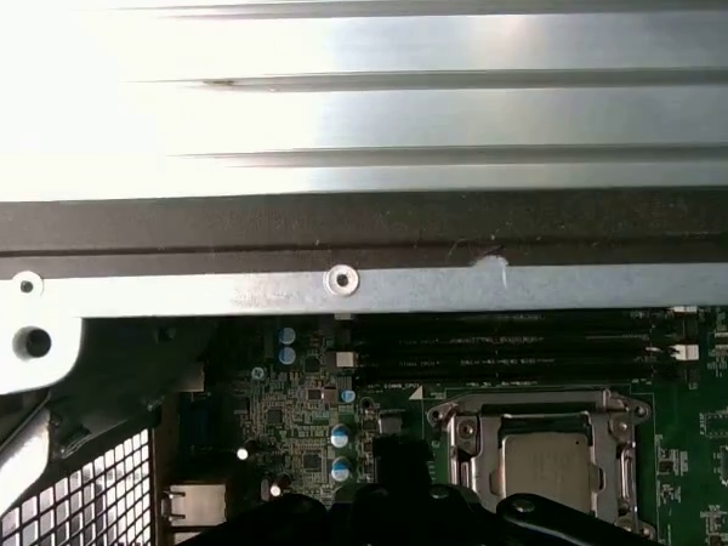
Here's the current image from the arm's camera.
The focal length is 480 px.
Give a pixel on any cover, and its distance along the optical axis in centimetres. (613, 433), 21.3 centimetres
